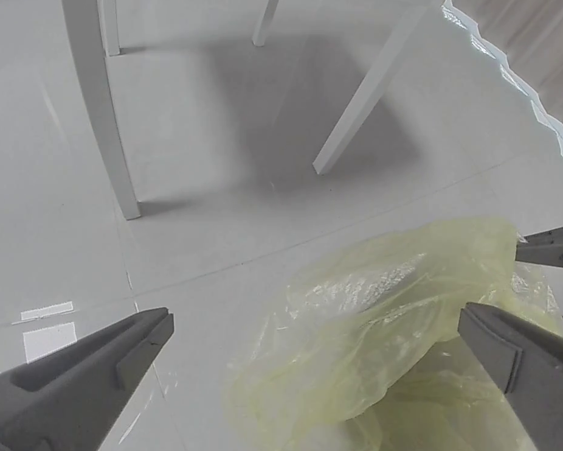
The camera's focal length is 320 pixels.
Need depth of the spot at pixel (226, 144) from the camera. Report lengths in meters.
0.546 meters
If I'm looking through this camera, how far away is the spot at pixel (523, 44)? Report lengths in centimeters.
94.7 centimeters
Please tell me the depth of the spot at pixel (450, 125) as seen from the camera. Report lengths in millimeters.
756 millimeters
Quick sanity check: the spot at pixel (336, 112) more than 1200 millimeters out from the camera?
no
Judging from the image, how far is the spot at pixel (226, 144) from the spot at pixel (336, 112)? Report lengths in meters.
0.266 meters
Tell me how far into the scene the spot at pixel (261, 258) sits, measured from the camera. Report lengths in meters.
0.486 meters
